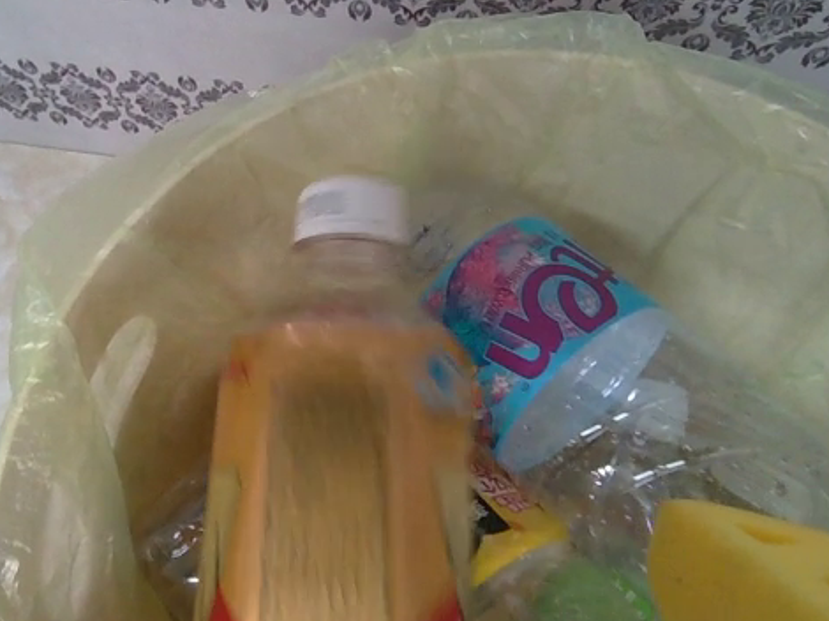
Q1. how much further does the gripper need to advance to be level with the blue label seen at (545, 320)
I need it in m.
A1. 0.103 m

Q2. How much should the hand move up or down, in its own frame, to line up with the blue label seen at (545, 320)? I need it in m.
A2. 0.025 m down

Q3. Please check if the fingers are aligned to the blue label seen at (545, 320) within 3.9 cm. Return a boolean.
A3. false

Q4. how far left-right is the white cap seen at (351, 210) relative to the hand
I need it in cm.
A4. 1.1 cm to the right

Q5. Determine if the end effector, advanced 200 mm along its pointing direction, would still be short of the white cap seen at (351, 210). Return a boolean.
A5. false

